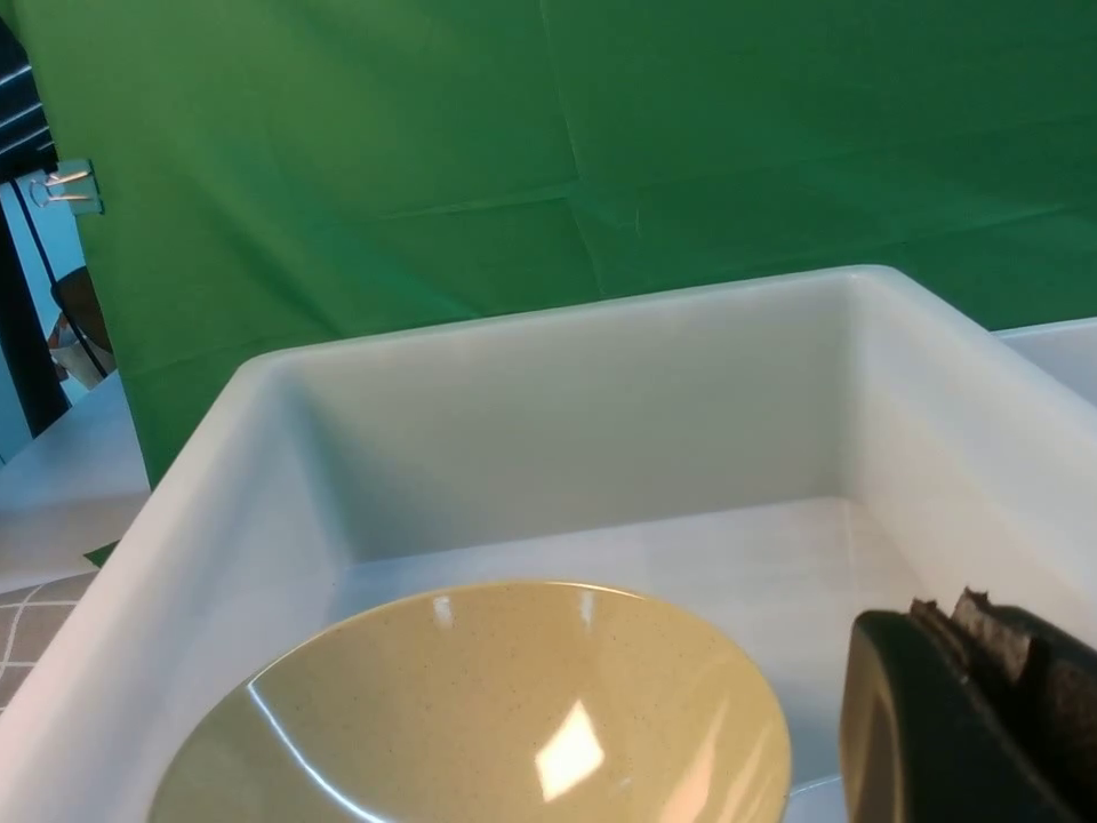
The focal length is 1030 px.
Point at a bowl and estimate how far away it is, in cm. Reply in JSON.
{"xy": [499, 701], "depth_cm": 45.1}
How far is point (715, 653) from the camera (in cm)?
41.3
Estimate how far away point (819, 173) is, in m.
0.652
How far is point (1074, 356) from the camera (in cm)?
66.1
